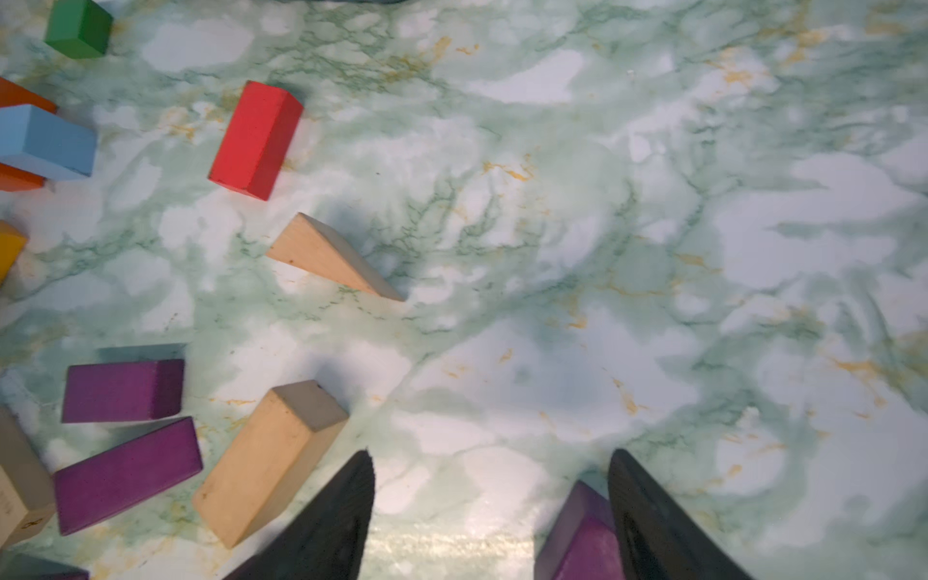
(1) Suppose you tipped the photo onto its side so its top edge faced right. Which of the purple bar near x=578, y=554 or the tan block near x=297, y=419 would sit nearer the left edge?
[A] the tan block
[B] the purple bar
Solution: [B] the purple bar
(2) A speaker who always confuses left and right asks for 'the right one' of the tan block near x=297, y=419 and the purple bar in this picture. Which do they actually want, the tan block near x=297, y=419 or the purple bar?
[A] the purple bar
[B] the tan block
Solution: [B] the tan block
(3) To crop the tan block near x=297, y=419 out of the photo while keeping the purple bar, which edge should you trim from: bottom or top?
[A] top
[B] bottom
Solution: [A] top
(4) With zero at the image's left edge, would a horizontal ruler reading at the purple bar exceed one at the purple brick near x=114, y=480?
[A] yes
[B] no
Solution: [A] yes
(5) To make space for a caption beside the tan block near x=297, y=419, away from the purple brick near x=114, y=480, should the image be padded on the left or right edge?
[A] left
[B] right
Solution: [B] right
